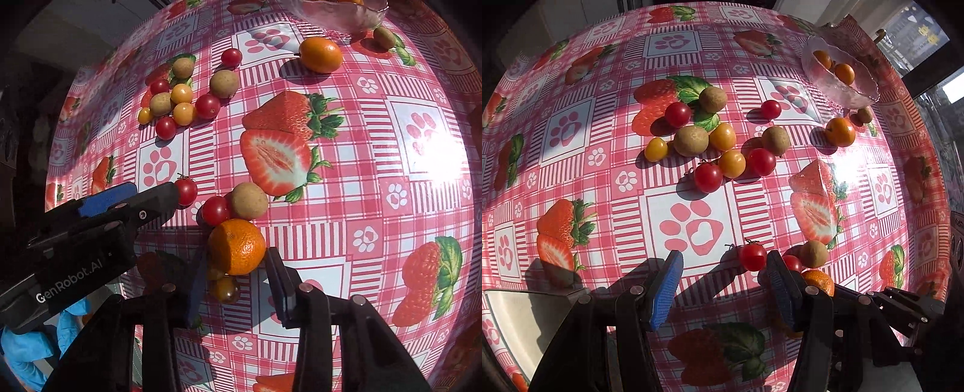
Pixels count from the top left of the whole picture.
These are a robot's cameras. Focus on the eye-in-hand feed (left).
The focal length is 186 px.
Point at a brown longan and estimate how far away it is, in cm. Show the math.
Position in the image: (249, 200)
Opposite edges: (230, 201), (268, 201)
Span in pixels = 268 − 230 = 38 px
Real span ≈ 2.5 cm
Depth = focal length × real span / span in pixels = 186 × 2.5 / 38 = 12.2 cm
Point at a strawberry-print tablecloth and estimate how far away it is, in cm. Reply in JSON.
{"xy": [346, 187], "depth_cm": 11.4}
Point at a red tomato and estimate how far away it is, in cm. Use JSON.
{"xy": [215, 210], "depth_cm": 12.9}
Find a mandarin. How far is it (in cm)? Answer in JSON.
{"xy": [237, 246], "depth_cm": 10.7}
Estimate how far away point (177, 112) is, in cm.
14.7
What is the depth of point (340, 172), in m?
0.116
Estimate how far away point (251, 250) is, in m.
0.107
